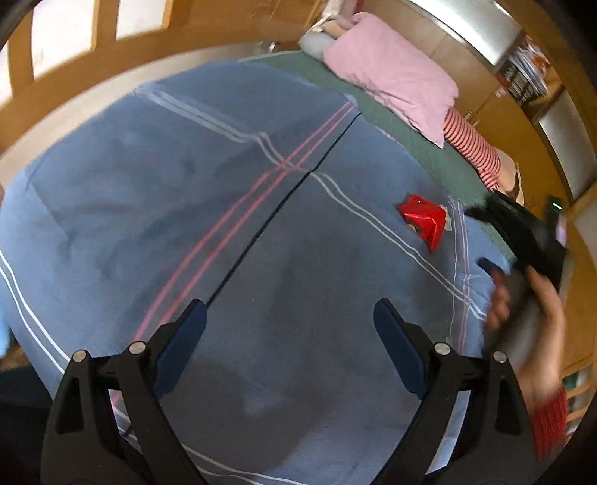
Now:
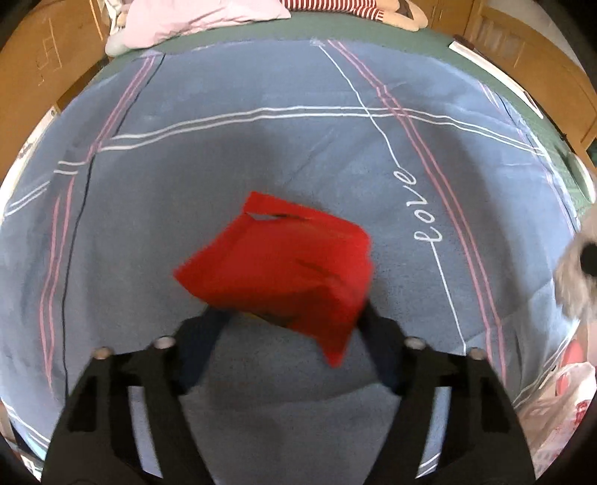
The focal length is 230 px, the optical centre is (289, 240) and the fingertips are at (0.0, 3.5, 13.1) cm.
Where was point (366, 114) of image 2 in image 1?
[452, 292]
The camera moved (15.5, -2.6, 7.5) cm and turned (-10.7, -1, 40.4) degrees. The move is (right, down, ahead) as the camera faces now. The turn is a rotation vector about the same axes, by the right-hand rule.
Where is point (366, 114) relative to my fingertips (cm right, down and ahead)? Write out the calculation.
Same point in image 1: (452, 292)
Lens distortion: too large to triangulate
Depth ≈ 19.2 cm
Right of the camera ≈ 7.6 cm
Down from the camera ≈ -12.3 cm
From the fingertips = (right, down, depth) − fingertips = (7.6, -12.3, 19.2) − (0.0, 3.5, 13.1) = (7.6, -15.8, 6.1) cm
Between the fingers? no
